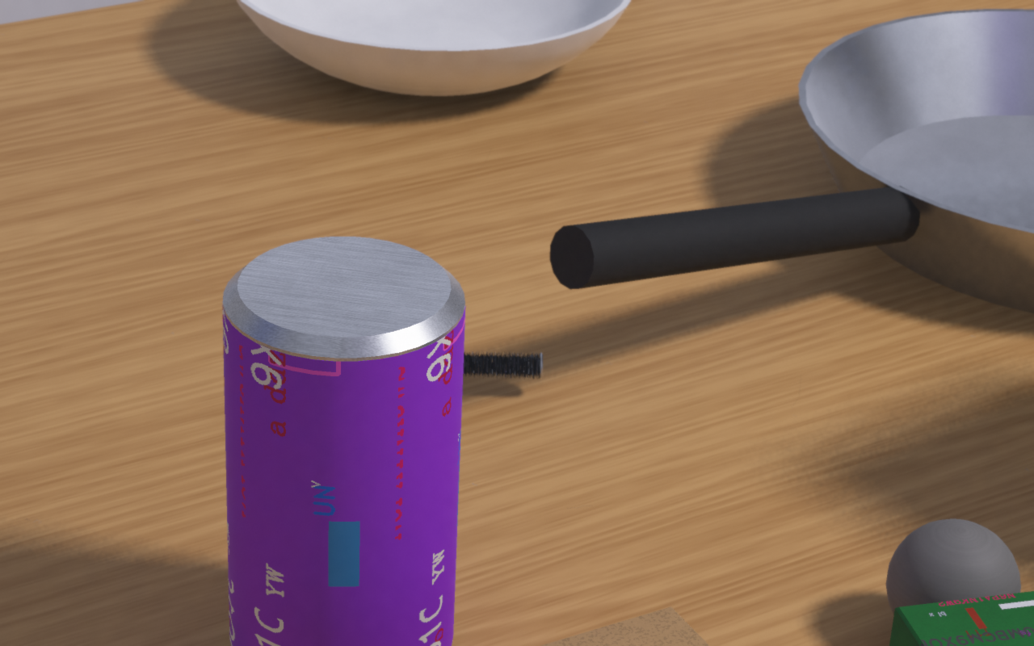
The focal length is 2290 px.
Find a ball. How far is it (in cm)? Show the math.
Pixel: (950, 565)
Endpoints: (888, 572), (1009, 550)
Size in pixels = sqrt((1009 - 888)**2 + (572 - 550)**2) = 123 px
Actual size ~ 3.6 cm
Distance from the camera = focal length * actual size / size in pixels = 2290 * 3.6 / 123 = 67.0 cm
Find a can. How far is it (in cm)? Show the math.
Pixel: (342, 445)
Endpoints: (225, 441), (460, 441)
Size in pixels = 460 - 225 = 235 px
Actual size ~ 6.5 cm
Distance from the camera = focal length * actual size / size in pixels = 2290 * 6.5 / 235 = 63.3 cm
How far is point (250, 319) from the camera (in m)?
0.605
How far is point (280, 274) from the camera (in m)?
0.626
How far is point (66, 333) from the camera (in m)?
0.837
